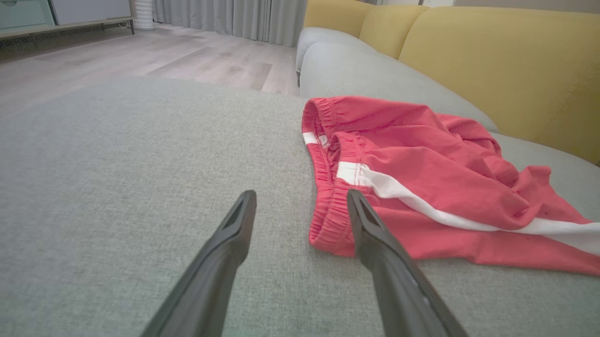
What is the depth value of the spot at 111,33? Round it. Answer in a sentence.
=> The spot at 111,33 lies at roughly 2.1 m from the camera.
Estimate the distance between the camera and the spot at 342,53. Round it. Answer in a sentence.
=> The scene depth at the spot at 342,53 is 1.0 m.
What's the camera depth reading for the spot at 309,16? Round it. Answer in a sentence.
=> The spot at 309,16 lies at roughly 2.4 m from the camera.
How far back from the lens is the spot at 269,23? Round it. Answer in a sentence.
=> Looking through the camera, the spot at 269,23 is about 3.1 m away.
